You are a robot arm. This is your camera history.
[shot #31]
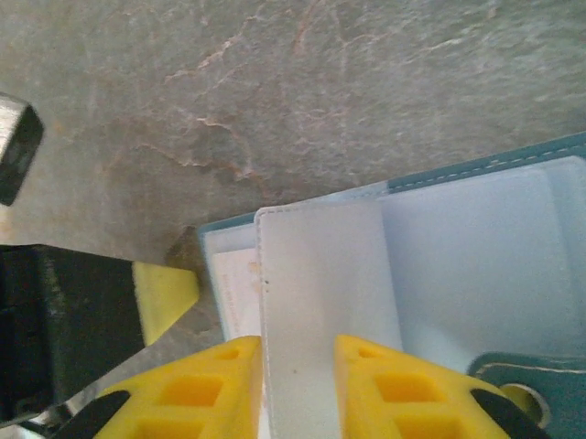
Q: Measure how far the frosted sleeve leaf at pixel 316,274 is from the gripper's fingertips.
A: I estimate 2.2 cm.
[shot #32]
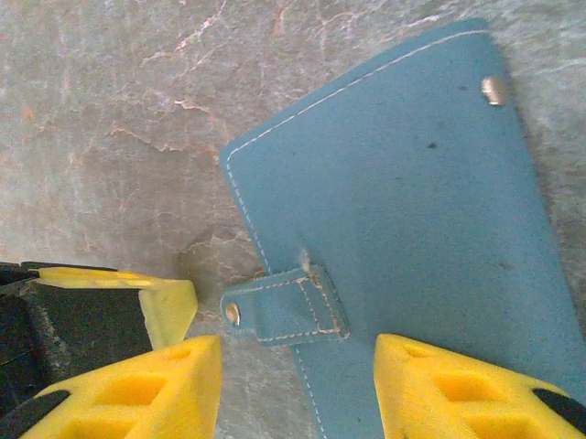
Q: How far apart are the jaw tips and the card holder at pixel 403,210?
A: Something like 4.6 cm.
